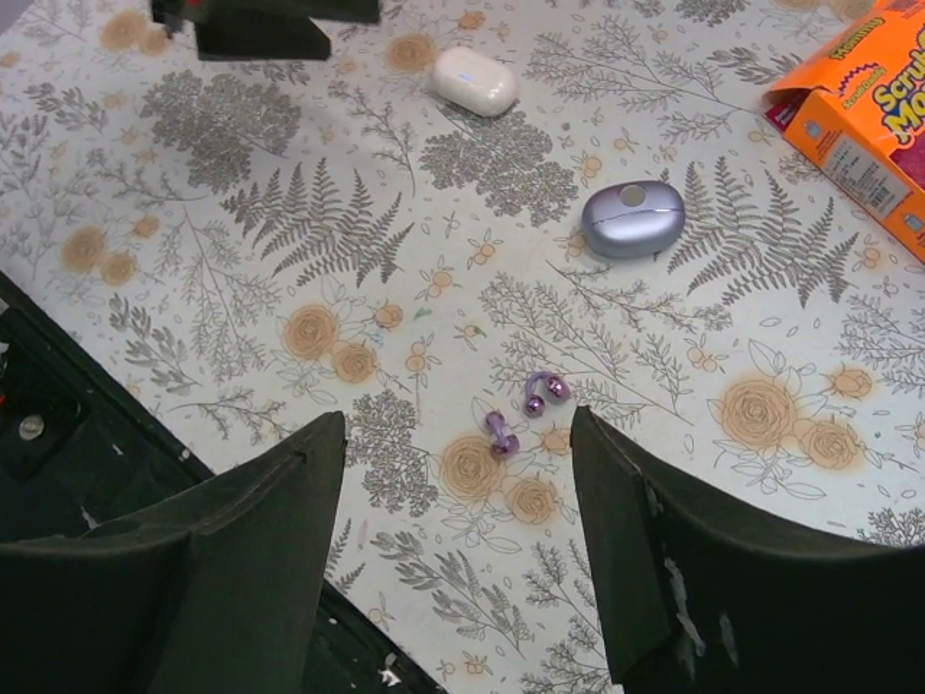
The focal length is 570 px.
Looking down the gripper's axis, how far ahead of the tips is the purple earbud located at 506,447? roughly 9.3 centimeters
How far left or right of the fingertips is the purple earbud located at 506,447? right: 2.7 centimeters
